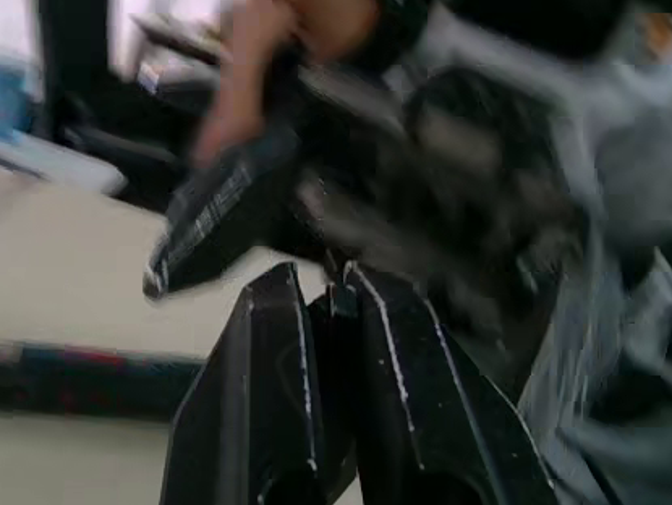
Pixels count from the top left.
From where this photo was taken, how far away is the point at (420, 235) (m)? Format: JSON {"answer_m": 0.154}
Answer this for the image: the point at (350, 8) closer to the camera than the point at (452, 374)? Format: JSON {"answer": false}
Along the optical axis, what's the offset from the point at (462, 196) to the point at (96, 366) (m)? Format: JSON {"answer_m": 0.200}
